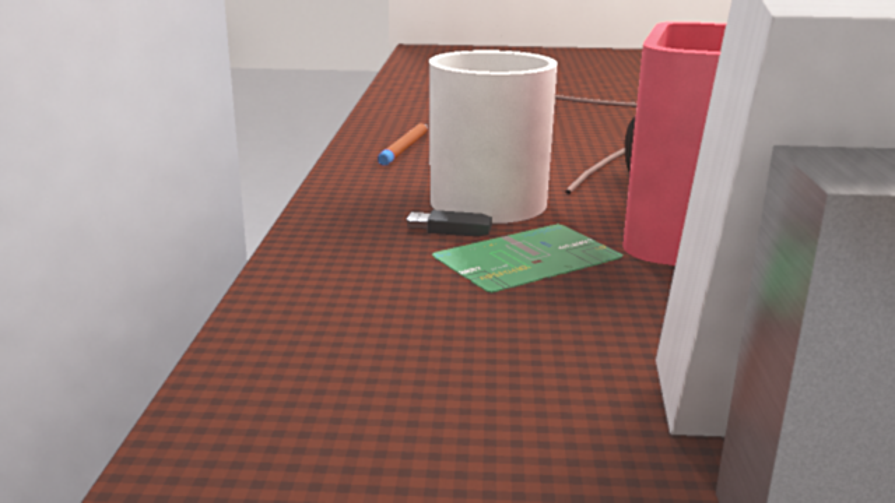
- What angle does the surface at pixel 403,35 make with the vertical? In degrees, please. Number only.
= 2
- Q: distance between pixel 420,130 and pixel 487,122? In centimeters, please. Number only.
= 19
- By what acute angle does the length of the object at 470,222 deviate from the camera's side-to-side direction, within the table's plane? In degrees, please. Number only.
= 10
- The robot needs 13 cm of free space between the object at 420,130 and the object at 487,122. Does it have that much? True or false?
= false
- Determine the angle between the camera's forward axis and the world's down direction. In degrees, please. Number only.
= 67
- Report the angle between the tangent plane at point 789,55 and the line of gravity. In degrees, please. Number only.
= 15
